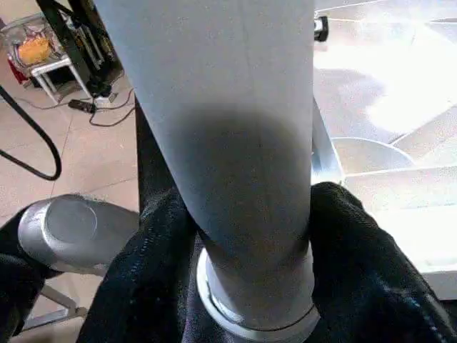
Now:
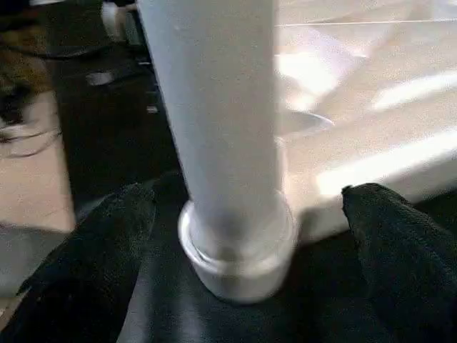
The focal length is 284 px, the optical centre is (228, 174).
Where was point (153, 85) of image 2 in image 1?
hidden
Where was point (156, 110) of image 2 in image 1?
hidden
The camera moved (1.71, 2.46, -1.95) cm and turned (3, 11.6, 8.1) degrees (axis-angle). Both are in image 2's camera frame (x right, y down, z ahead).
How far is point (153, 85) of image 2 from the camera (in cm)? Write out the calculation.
Match in image 1: hidden, so can't triangulate
Depth ≈ 29.3 cm
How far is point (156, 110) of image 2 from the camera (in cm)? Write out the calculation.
Match in image 1: hidden, so can't triangulate
Depth ≈ 26.2 cm
